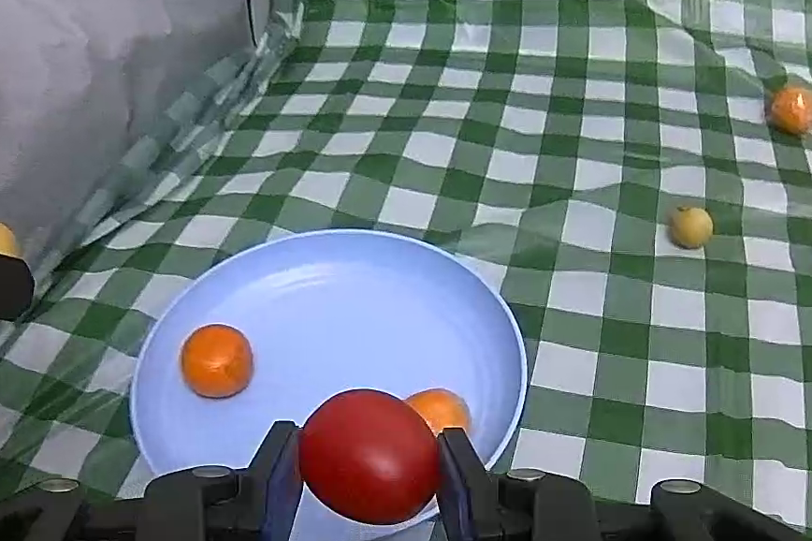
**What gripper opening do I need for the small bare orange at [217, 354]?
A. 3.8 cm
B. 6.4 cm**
A. 3.8 cm

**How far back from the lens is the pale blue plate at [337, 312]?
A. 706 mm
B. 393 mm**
B. 393 mm

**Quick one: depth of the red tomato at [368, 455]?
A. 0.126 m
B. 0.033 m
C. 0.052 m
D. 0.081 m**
A. 0.126 m

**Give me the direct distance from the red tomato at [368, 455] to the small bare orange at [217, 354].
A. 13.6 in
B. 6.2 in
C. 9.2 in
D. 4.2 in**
C. 9.2 in

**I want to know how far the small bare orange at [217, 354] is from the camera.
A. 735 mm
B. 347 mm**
B. 347 mm

